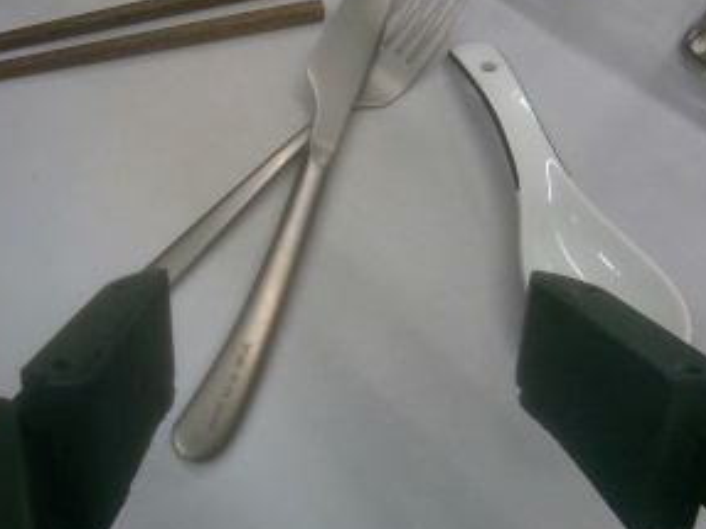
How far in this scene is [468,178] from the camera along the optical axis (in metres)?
0.197

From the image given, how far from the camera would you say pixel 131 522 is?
0.155 metres

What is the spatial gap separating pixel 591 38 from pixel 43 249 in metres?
0.223

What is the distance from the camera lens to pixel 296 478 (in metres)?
0.163

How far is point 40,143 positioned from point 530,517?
0.213m

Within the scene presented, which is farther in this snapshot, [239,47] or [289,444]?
[239,47]

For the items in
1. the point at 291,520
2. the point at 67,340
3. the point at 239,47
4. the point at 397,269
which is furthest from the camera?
the point at 239,47

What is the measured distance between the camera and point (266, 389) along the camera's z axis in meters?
0.170

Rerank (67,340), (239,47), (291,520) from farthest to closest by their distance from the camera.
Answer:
(239,47), (291,520), (67,340)

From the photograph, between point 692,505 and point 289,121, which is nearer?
point 692,505

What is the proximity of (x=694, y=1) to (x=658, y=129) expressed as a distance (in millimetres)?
62

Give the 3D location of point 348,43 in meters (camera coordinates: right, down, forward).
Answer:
(-0.002, -0.083, 0.201)

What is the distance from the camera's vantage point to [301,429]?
0.167 meters

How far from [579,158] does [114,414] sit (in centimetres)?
18.3

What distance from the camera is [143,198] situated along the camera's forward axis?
0.619 feet

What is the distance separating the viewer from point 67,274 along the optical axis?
0.585 feet

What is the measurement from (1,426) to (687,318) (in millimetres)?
174

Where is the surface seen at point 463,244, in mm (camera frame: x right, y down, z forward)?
(37, -7, 189)

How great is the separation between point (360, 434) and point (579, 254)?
0.293 ft

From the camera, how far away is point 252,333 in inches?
6.78

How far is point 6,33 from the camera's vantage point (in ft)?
0.674

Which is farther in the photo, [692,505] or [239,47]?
[239,47]

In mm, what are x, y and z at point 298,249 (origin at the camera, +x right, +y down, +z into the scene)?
(-19, -5, 183)
